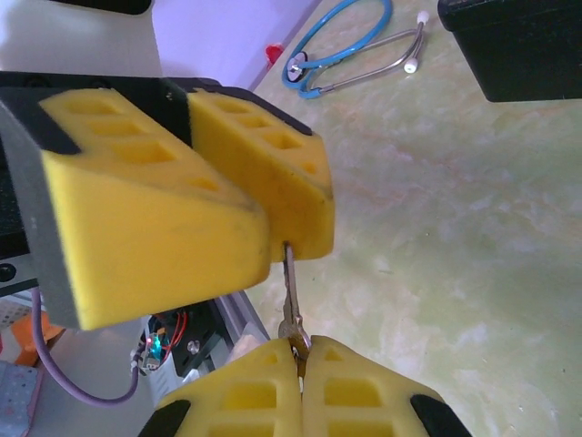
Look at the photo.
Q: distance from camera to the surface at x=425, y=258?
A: About 24.1 cm from the camera.
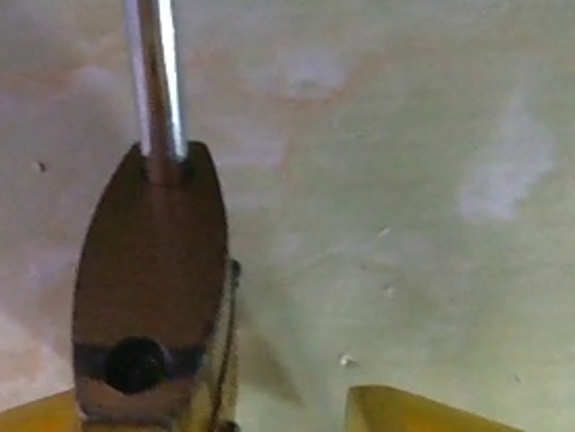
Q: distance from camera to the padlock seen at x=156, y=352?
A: About 7.5 cm from the camera.
